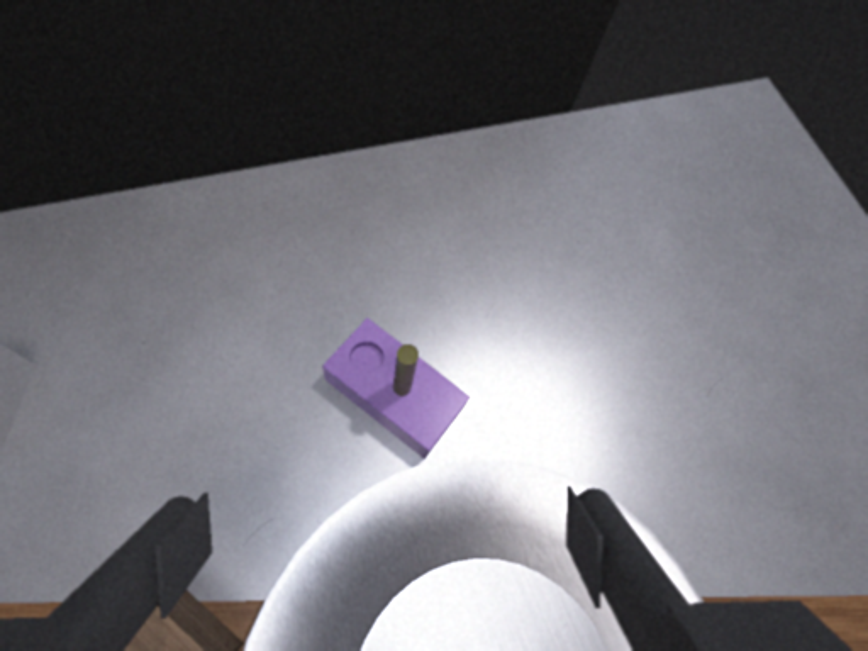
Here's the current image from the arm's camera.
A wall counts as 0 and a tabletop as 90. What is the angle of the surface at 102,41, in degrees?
0 degrees

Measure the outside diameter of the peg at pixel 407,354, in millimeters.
9 millimeters

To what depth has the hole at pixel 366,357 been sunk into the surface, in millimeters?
5 millimeters

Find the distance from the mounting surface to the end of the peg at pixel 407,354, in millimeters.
45 millimeters

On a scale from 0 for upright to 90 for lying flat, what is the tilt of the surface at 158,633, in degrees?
90 degrees

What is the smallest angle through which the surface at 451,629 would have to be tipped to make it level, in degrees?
0 degrees

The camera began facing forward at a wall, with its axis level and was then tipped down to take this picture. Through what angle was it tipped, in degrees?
65 degrees

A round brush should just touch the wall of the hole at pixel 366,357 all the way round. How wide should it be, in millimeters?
17 millimeters

